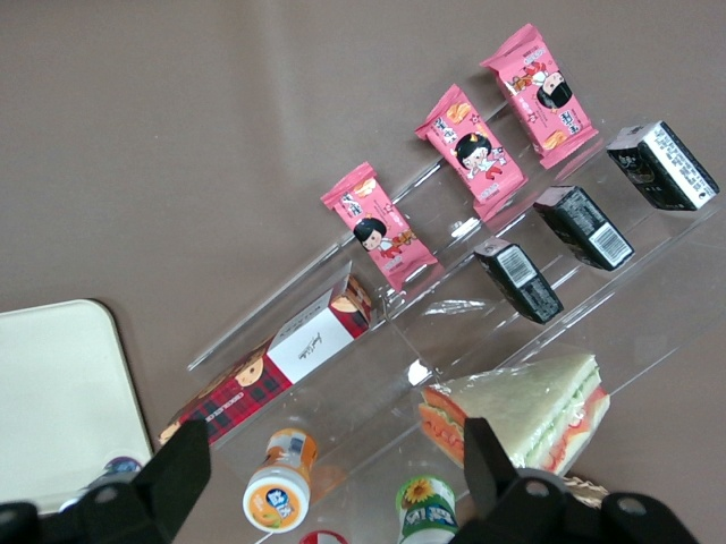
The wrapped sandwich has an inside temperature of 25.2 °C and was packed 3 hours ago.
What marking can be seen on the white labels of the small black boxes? The white labels have barcodes printed on them.
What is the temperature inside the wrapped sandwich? 25.2 °C
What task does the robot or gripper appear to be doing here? Sorting or picking packaged food items
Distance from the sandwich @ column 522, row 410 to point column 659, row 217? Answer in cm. Roughly 32.7 centimetres.
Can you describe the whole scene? A clear plastic organizer sits on a grey-brown surface, holding three pink packets, three small black boxes, a long red and white box and a wrapped sandwich. Some small bottles are near the bottom, and a pale tray lies at the left. Two black gripper fingers reach in from the bottom edge.
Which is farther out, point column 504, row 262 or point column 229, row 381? Point column 229, row 381.
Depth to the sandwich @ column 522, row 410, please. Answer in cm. Roughly 29.3 centimetres.
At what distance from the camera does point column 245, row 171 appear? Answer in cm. Roughly 48.9 centimetres.
